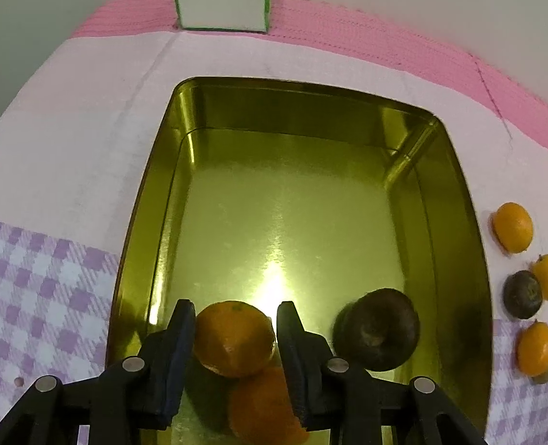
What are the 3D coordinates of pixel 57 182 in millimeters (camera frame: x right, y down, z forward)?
(-153, -31, 169)

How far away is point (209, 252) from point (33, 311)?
11.9cm

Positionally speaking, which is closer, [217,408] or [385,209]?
[217,408]

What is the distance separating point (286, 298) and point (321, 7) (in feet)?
1.221

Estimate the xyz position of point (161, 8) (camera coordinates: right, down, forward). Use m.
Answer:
(-0.133, -0.279, 0.288)

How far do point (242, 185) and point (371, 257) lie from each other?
92mm

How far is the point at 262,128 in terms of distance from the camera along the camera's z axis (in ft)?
0.651

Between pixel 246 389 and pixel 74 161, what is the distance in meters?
0.192

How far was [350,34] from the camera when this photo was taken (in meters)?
0.293

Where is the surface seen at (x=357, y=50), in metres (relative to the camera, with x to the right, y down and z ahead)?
(0.097, -0.187, 0.277)

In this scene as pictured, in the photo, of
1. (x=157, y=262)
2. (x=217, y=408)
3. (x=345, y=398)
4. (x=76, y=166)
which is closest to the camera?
(x=345, y=398)

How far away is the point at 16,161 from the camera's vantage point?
17.3cm

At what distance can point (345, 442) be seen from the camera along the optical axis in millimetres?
49

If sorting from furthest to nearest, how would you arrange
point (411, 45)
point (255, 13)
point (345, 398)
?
point (411, 45) → point (255, 13) → point (345, 398)

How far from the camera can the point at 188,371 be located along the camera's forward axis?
5.24 inches

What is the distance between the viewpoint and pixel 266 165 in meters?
0.191

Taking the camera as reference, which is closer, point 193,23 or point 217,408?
point 217,408

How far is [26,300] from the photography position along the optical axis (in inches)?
5.18

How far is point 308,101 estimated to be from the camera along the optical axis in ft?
0.574

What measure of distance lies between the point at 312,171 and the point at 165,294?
0.395 ft

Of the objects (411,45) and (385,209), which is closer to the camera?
(385,209)

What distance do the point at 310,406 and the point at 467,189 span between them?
148 mm

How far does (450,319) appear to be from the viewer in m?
0.149
